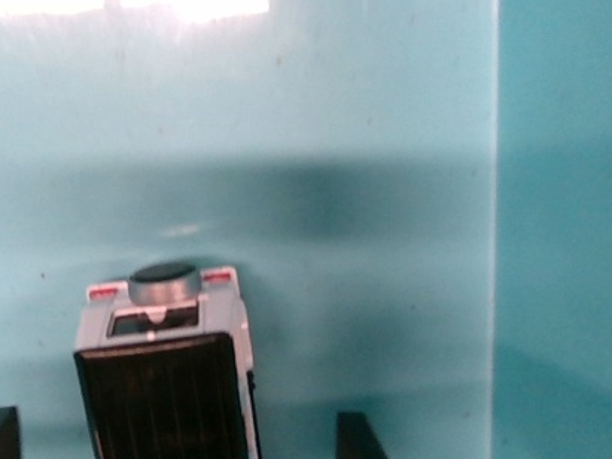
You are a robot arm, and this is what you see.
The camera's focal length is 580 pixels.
Would the hand remain short of the turquoise bin at (575, 234) following a 0.02 m forward move along its axis? Answer yes or no. Answer: no
How far should the fingers shift up or down, in the wrist frame, to be in line with the turquoise bin at (575, 234)? Answer: up by 0.055 m
What is the distance that the fingertips are from the white jeep toy at (170, 441)? Answer: 0.006 m
How far is the turquoise bin at (575, 234) laterally from where the fingertips are? Answer: right by 0.114 m
